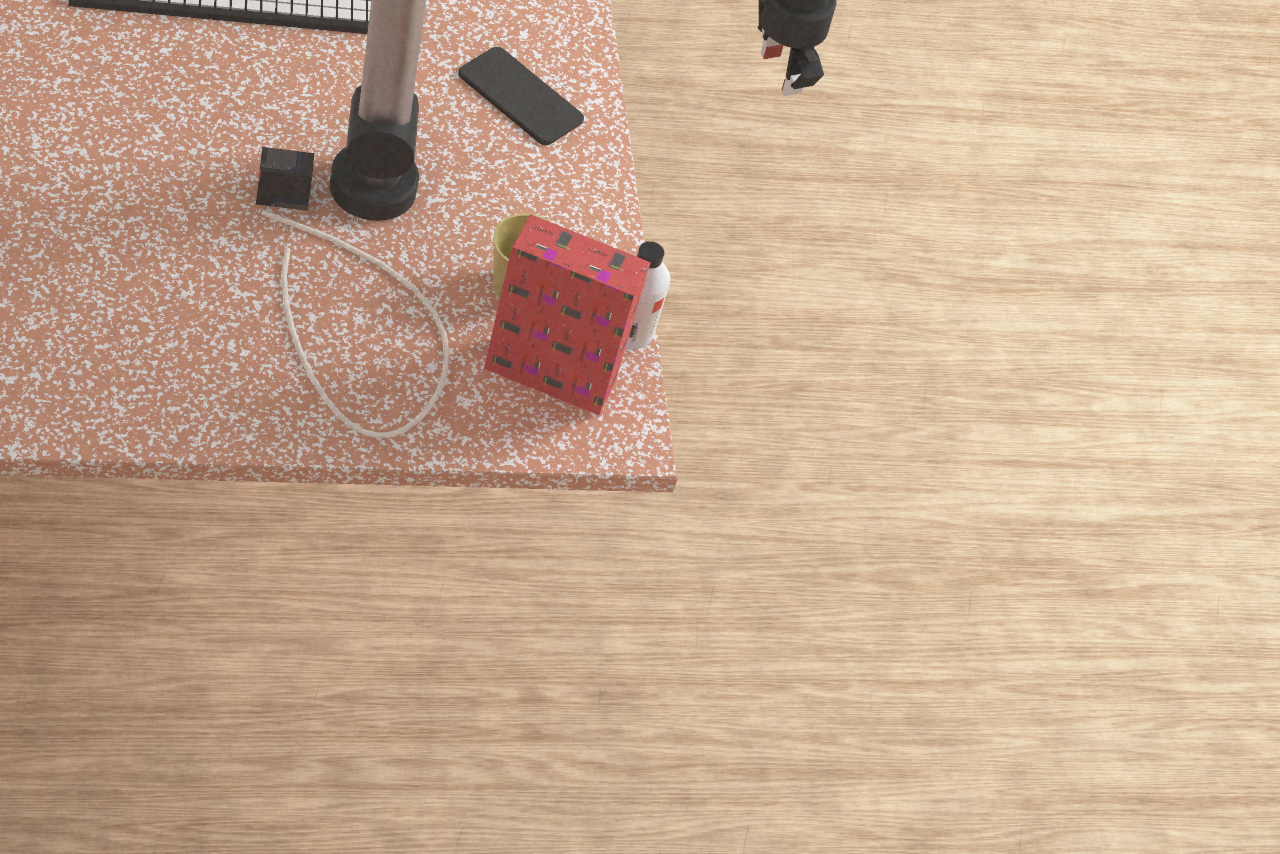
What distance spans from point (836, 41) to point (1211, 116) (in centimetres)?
64.9

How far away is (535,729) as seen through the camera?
3538mm

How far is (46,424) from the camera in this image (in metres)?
2.947

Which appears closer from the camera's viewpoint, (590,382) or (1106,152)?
(590,382)

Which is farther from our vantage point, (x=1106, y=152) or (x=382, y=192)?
(x=1106, y=152)

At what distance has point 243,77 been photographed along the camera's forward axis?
331.8cm

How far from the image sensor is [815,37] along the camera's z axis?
2992 millimetres

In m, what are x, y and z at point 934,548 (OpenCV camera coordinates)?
(0.422, 0.174, 3.847)

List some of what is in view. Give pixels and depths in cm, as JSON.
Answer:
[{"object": "box", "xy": [285, 178], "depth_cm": 316.0}]

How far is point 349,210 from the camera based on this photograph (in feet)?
10.522

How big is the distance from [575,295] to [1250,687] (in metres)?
1.358

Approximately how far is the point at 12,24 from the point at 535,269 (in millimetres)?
807

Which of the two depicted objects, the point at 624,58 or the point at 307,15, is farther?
the point at 624,58

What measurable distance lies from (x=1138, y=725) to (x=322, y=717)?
1.130 m

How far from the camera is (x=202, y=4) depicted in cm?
335.7

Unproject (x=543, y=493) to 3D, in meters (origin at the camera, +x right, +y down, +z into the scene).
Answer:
(-0.136, 0.093, 3.775)

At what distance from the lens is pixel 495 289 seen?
317.8cm

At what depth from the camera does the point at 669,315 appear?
13.188 feet
